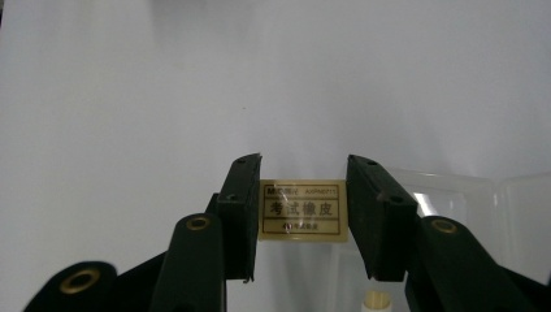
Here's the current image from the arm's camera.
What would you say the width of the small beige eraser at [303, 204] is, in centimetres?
1.8 centimetres.
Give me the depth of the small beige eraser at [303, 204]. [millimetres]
85 millimetres.
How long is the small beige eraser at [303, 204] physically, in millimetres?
26 millimetres.
